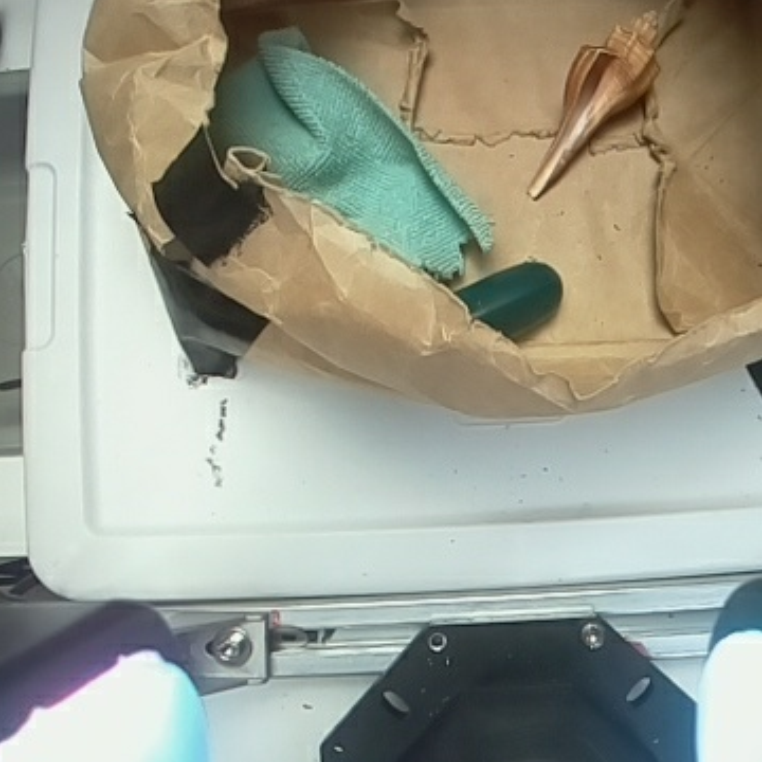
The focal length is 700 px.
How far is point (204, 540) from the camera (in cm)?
29.2
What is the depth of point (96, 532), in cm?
29.4
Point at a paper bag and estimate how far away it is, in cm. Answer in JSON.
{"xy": [481, 358], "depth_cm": 16.6}
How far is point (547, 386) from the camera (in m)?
0.168
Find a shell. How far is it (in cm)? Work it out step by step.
Location: (606, 92)
Opposite edges: (572, 63), (619, 112)
Apparent size = sqrt((619 - 572)^2 + (112 - 63)^2) = 68 px
Physical size ≈ 2.8 cm
Distance from the camera = focal length * physical size / apparent size = 700 * 2.8 / 68 = 28.8 cm
